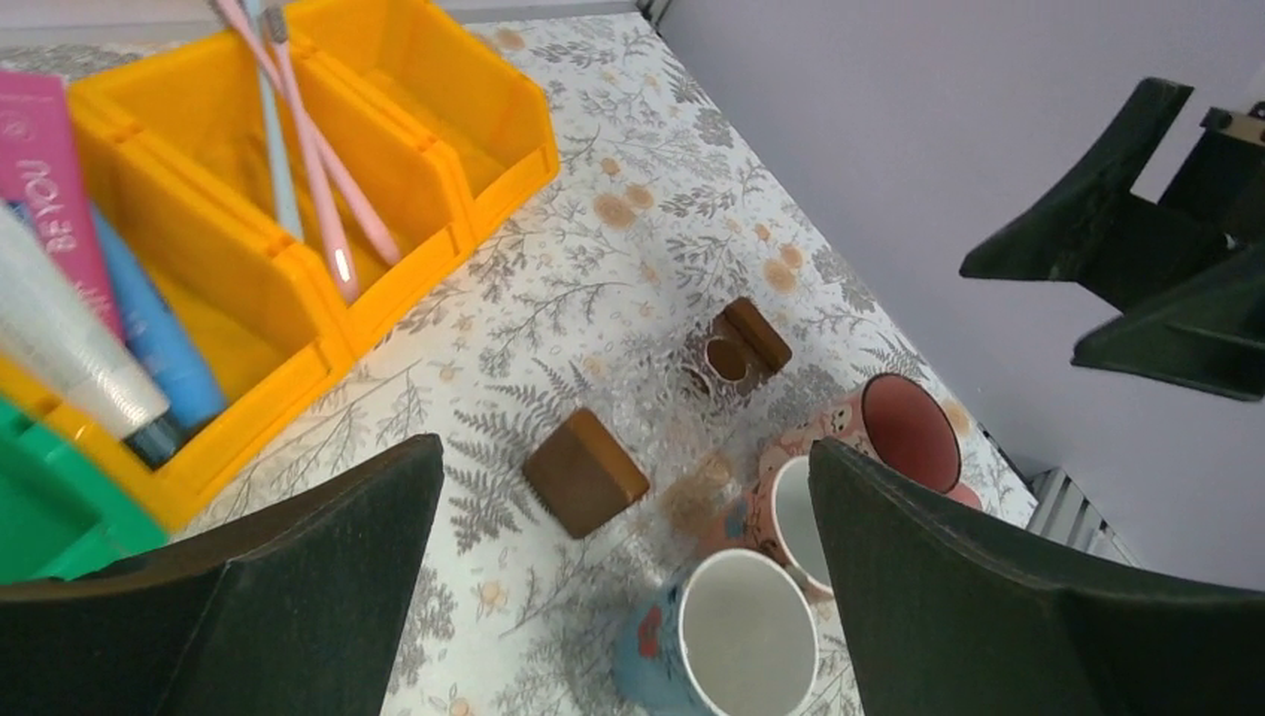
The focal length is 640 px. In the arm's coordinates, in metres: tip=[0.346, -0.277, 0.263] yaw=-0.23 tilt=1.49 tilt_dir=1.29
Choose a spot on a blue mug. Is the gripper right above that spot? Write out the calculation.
Blue mug: at (718, 642)
Where the gripper would land: (409, 643)
Gap right in the image ≈ 0.158 m
Gap up in the image ≈ 0.005 m
Image right, in the arm's axes = (cos(yaw), sin(yaw)) = (cos(-0.23), sin(-0.23)) = (0.974, -0.228)
Image up, in the arm's axes = (-sin(yaw), cos(yaw)) = (0.228, 0.974)
Move = gap right * image right + gap up * image up = 0.158 * (0.974, -0.228) + 0.005 * (0.228, 0.974) = (0.155, -0.031) m
New position = tip + move = (0.346, -0.277) + (0.155, -0.031) = (0.501, -0.308) m
Distance to move = sqrt(0.155^2 + (-0.031)^2) = 0.158 m
Lined up (within 0.02 m)? 0.158 >= 0.02, so no
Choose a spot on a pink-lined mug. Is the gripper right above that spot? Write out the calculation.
Pink-lined mug: at (889, 421)
Where the gripper would land: (409, 643)
Gap right in the image ≈ 0.283 m
Gap up in the image ≈ 0.155 m
Image right, in the arm's axes = (cos(yaw), sin(yaw)) = (cos(-0.23), sin(-0.23)) = (0.974, -0.228)
Image up, in the arm's axes = (-sin(yaw), cos(yaw)) = (0.228, 0.974)
Move = gap right * image right + gap up * image up = 0.283 * (0.974, -0.228) + 0.155 * (0.228, 0.974) = (0.311, 0.086) m
New position = tip + move = (0.346, -0.277) + (0.311, 0.086) = (0.657, -0.191) m
Distance to move = sqrt(0.311^2 + 0.086^2) = 0.323 m
Lined up (within 0.02 m)? 0.323 >= 0.02, so no
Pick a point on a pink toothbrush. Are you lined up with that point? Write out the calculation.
Pink toothbrush: at (384, 245)
Where the gripper would land: (409, 643)
Gap right in the image ≈ -0.067 m
Gap up in the image ≈ 0.234 m
Image right, in the arm's axes = (cos(yaw), sin(yaw)) = (cos(-0.23), sin(-0.23)) = (0.974, -0.228)
Image up, in the arm's axes = (-sin(yaw), cos(yaw)) = (0.228, 0.974)
Move = gap right * image right + gap up * image up = -0.067 * (0.974, -0.228) + 0.234 * (0.228, 0.974) = (-0.012, 0.243) m
New position = tip + move = (0.346, -0.277) + (-0.012, 0.243) = (0.334, -0.034) m
Distance to move = sqrt((-0.012)^2 + 0.243^2) = 0.243 m
Lined up (within 0.02 m)? 0.243 >= 0.02, so no
